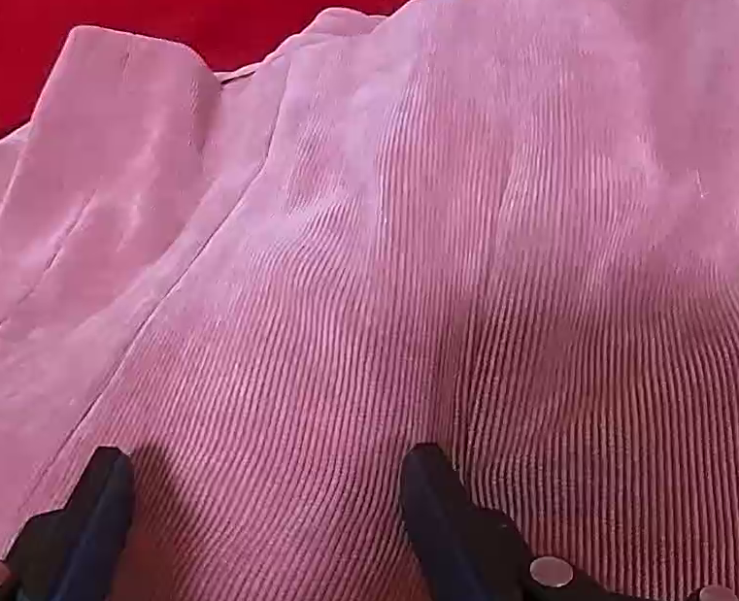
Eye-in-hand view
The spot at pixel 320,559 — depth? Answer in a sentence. I'd estimate 10.9 centimeters.
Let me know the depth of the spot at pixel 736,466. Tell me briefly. Somewhere near 9.6 centimeters.
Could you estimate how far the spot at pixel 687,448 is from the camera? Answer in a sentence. I'd estimate 10.4 centimeters.
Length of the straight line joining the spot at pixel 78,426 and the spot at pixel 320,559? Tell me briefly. About 7.3 centimeters, straight-line.
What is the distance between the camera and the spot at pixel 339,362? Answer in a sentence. The camera is 13.9 centimeters from the spot at pixel 339,362.
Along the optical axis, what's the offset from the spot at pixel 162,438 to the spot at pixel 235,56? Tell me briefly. 24.6 centimeters farther.
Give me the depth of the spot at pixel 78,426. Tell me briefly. Somewhere near 13.6 centimeters.
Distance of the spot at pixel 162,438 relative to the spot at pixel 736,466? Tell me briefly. Best guess: 12.4 centimeters.
